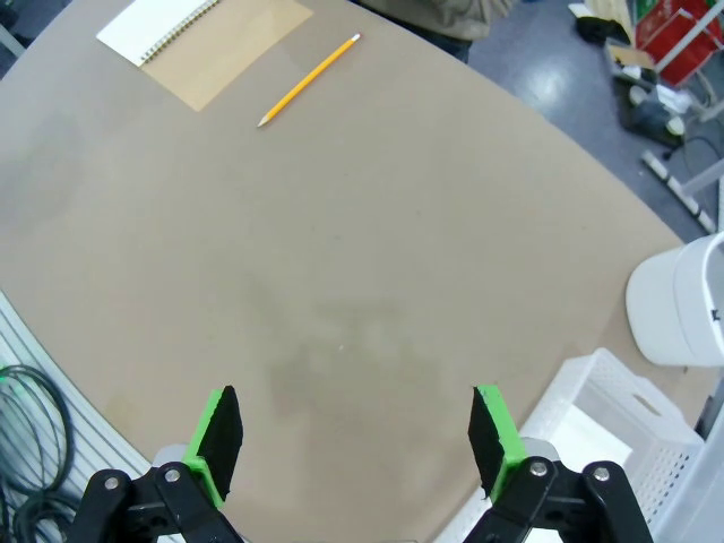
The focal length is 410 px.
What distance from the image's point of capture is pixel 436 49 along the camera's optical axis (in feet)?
1.504

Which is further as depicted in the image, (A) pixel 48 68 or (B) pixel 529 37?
(B) pixel 529 37

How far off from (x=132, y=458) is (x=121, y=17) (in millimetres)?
669

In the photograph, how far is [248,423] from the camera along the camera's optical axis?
15.27 inches

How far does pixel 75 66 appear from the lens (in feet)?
1.475

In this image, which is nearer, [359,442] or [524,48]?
[359,442]

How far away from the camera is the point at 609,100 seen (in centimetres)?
145.8

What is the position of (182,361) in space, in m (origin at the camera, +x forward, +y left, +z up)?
(0.395, 0.187, -0.083)

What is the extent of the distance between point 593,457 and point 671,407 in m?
0.108

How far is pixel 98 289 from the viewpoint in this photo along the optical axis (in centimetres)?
40.3

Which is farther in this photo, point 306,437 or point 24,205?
point 24,205

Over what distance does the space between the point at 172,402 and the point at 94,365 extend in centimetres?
10.8

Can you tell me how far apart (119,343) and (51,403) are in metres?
0.295

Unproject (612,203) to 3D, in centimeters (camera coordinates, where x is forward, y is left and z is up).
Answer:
(43.5, -30.7, 9.7)

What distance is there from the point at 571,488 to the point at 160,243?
438mm

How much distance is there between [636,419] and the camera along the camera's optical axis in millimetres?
388

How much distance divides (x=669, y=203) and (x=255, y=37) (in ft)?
5.707

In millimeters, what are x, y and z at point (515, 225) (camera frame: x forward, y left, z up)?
(425, -167, 61)

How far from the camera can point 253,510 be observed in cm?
37.4

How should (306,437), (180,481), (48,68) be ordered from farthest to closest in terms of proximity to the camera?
(48,68) > (306,437) > (180,481)

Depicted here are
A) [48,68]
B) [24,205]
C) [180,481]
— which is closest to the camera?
[180,481]

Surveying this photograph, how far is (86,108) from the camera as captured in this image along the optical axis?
43.8 cm

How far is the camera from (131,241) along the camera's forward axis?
0.412 m
